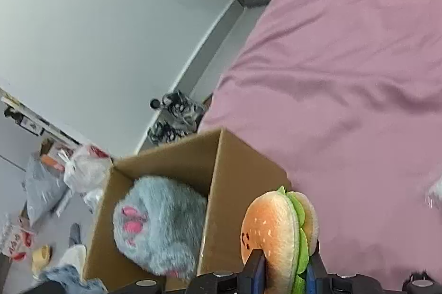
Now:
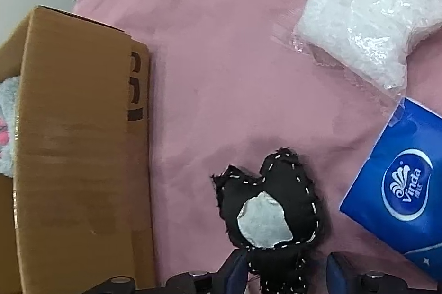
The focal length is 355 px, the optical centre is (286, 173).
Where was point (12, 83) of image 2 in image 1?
[159, 182]
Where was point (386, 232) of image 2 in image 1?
out of view
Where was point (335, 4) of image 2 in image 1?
out of view
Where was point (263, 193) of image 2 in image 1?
out of view
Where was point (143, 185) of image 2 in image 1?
out of view
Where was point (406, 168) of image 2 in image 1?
out of view
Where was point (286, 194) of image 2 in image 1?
out of view
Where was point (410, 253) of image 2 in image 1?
out of view
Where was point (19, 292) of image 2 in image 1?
out of view
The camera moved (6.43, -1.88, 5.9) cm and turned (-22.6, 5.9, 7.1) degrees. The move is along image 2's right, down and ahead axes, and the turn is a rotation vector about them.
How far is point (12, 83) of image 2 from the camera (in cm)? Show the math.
Same point in image 1: (159, 182)
Lens distortion: too large to triangulate
Estimated depth: about 20.1 cm
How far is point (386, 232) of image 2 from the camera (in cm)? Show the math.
Same point in image 1: out of view, so can't triangulate
Estimated depth: about 12.3 cm
